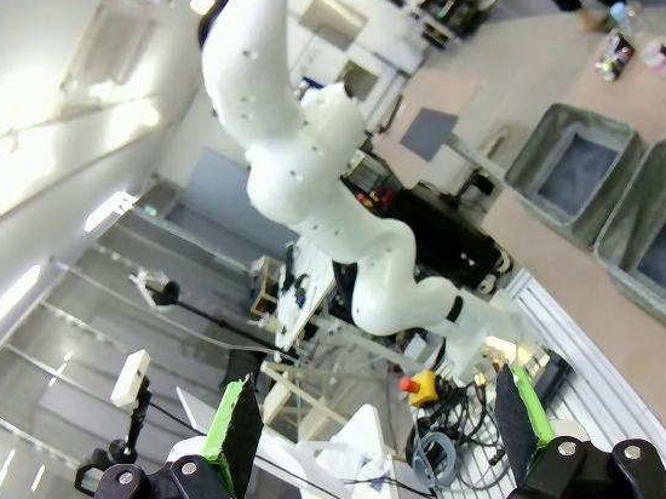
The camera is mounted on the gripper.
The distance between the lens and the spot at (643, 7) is 81 inches.
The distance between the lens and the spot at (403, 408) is 96 inches.
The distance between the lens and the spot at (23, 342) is 104 inches.
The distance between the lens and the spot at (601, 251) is 22 inches.
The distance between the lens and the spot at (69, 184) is 122 inches.
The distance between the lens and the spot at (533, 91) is 110 inches.
